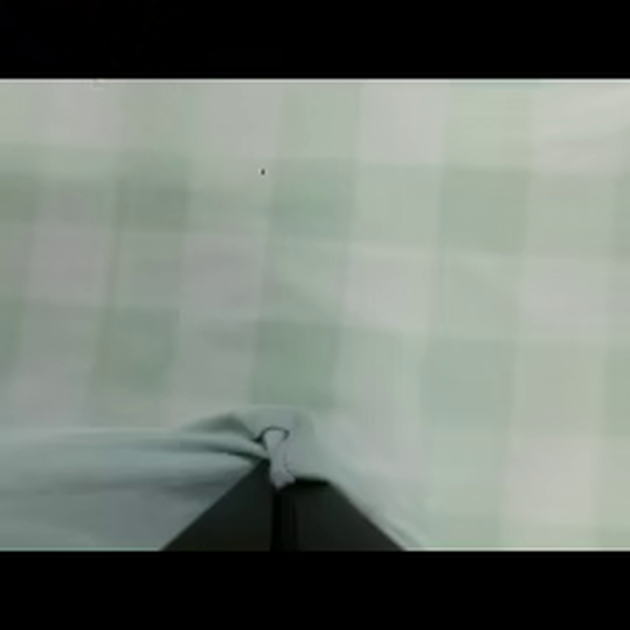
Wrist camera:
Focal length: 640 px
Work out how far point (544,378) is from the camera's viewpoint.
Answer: 29.4 centimetres
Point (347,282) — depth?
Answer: 31.1 centimetres
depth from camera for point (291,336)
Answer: 31.0 centimetres
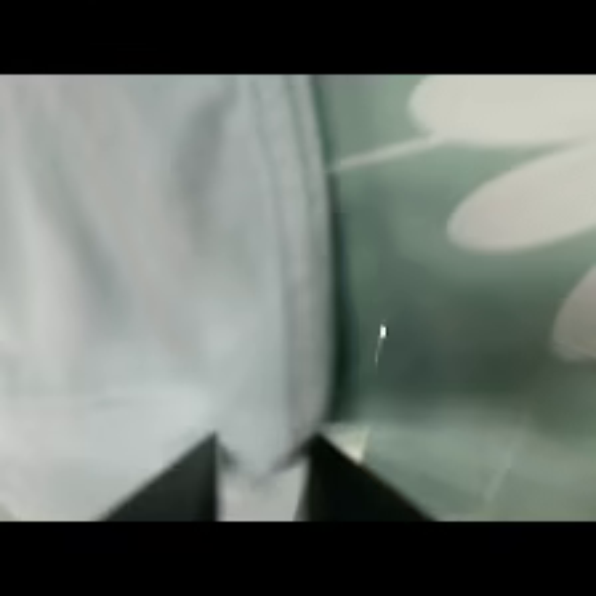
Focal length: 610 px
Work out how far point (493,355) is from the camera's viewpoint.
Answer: 13.2 centimetres
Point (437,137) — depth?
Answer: 11.3 centimetres
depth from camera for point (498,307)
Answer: 12.4 centimetres
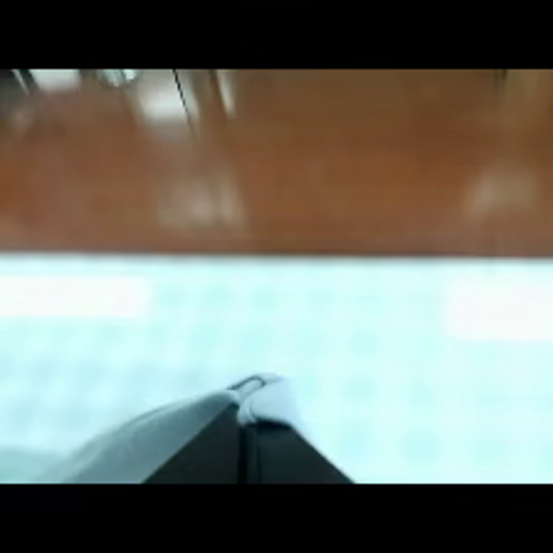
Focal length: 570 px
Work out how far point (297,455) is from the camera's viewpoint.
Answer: 15.0 centimetres
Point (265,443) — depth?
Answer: 15.9 centimetres
